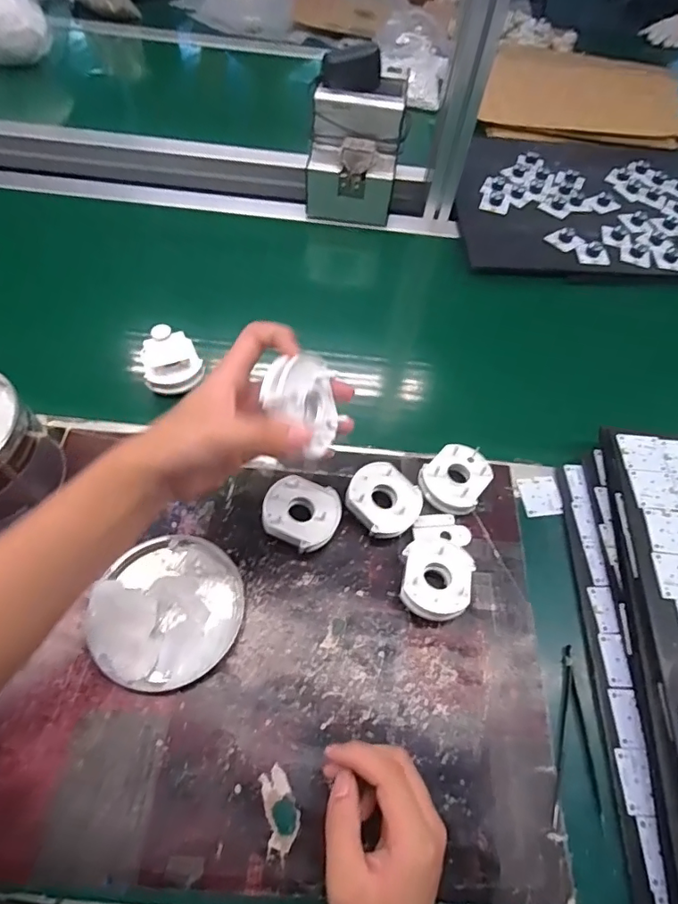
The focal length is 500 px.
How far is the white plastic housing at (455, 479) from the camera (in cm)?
51.4
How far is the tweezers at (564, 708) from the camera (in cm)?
41.2
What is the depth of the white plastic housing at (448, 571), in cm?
45.3
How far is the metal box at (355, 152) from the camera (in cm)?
74.0
